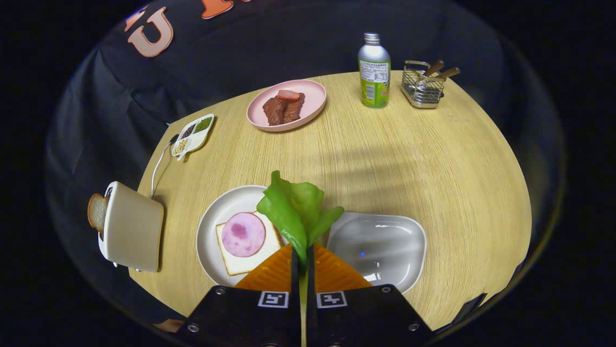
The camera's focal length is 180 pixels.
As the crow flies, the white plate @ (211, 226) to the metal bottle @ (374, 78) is 17.0 inches.
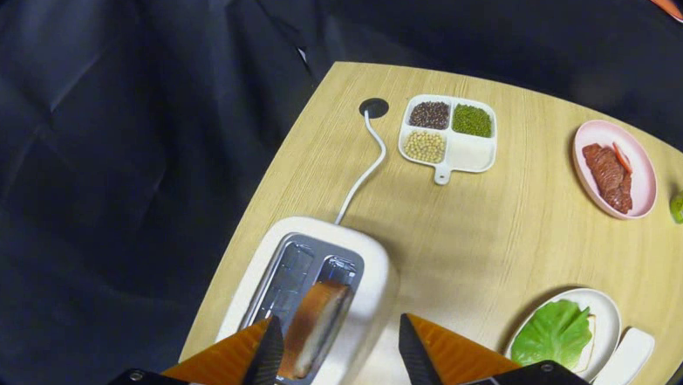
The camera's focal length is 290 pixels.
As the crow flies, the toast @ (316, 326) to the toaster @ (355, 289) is 2.5 inches.
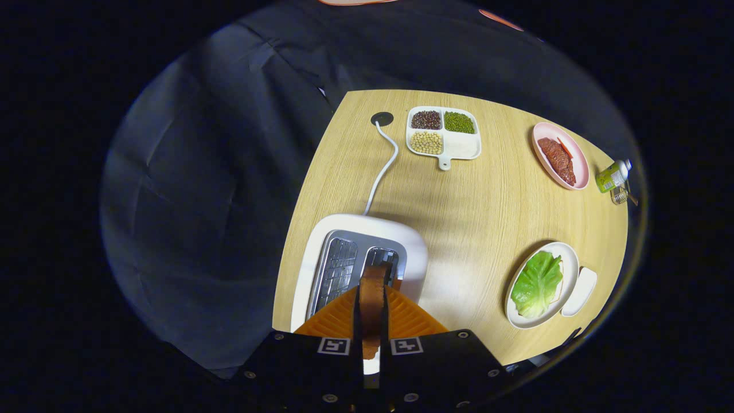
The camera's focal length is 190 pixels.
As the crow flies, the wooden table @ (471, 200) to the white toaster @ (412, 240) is 8.7 inches.
